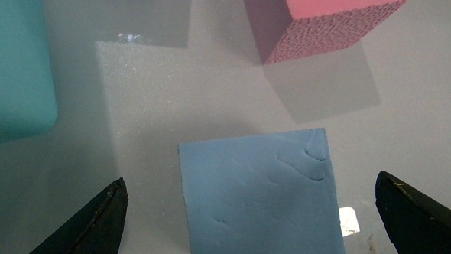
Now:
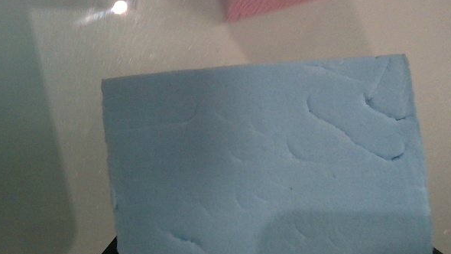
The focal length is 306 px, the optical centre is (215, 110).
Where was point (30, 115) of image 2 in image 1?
[94, 132]
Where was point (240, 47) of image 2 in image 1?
[272, 86]
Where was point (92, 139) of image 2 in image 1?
[146, 155]
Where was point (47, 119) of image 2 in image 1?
[108, 136]
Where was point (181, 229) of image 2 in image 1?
moved
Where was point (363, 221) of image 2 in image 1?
moved
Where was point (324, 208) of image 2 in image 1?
moved
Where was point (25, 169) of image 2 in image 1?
[88, 177]
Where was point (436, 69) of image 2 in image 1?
[430, 113]
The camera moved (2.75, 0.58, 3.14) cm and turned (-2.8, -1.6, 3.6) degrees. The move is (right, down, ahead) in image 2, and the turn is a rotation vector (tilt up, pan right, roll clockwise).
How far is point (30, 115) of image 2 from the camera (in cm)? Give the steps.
In image 1: (94, 132)
Lens distortion: small
Corrected for the turn = (94, 132) rotated by (2.8, 1.6, -3.6) degrees = (105, 124)
Shift in x = 105 - 30 = 75 px
Pixels from centre = 105 - 215 = -110 px
Depth = (focal length · move right - pixels from centre · move ahead) / shift = (306 · 2.75 - (-110) · 3.14) / 75 = (841.5 - (-345.4)) / 75 = 1186.9 / 75 = 15.8 cm
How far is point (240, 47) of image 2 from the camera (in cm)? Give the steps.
In image 1: (272, 86)
Lens distortion: small
Corrected for the turn = (272, 86) rotated by (2.8, 1.6, -3.6) degrees = (279, 67)
Shift in x = 279 - 240 = 39 px
Pixels from centre = 279 - 215 = 64 px
Depth = (focal length · move right - pixels from centre · move ahead) / shift = (306 · 2.75 - 64 · 3.14) / 39 = (841.5 - 200.96) / 39 = 640.54 / 39 = 16.4 cm
